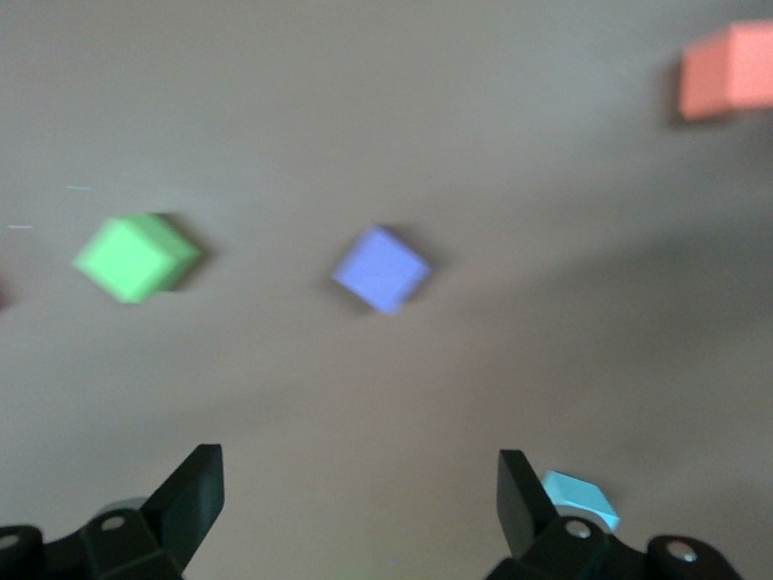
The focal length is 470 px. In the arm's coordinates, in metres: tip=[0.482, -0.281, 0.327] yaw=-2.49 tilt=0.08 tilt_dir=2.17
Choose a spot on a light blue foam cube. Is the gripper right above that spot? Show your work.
Light blue foam cube: pixel (570, 492)
Going straight down, the gripper lands at: (381, 300)
Offset right in the image ≈ 0.199 m
Offset up in the image ≈ -0.211 m
Image right, in the arm's axes = (cos(yaw), sin(yaw)) = (cos(-2.49), sin(-2.49)) = (-0.795, -0.606)
Image up, in the arm's axes = (-sin(yaw), cos(yaw)) = (0.606, -0.795)
Move = offset right × image right + offset up × image up = 0.199 × (-0.795, -0.606) + (-0.211) × (0.606, -0.795) = (-0.286, 0.047) m
Target = tip + move = (0.482, -0.281) + (-0.286, 0.047) = (0.196, -0.234) m
Distance to move = √((-0.286)² + 0.047²) = 0.290 m
Lined up (within 0.02 m)? 0.290 ≥ 0.02, so no
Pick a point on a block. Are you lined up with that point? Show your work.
Block: pixel (138, 256)
Going straight down, the gripper lands at: (381, 300)
Offset right in the image ≈ -0.219 m
Offset up in the image ≈ 0.056 m
Image right, in the arm's axes = (cos(yaw), sin(yaw)) = (cos(-2.49), sin(-2.49)) = (-0.795, -0.606)
Image up, in the arm's axes = (-sin(yaw), cos(yaw)) = (0.606, -0.795)
Move = offset right × image right + offset up × image up = -0.219 × (-0.795, -0.606) + 0.056 × (0.606, -0.795) = (0.208, 0.088) m
Target = tip + move = (0.482, -0.281) + (0.208, 0.088) = (0.690, -0.193) m
Distance to move = √(0.208² + 0.088²) = 0.226 m
Lined up (within 0.02 m)? 0.226 ≥ 0.02, so no
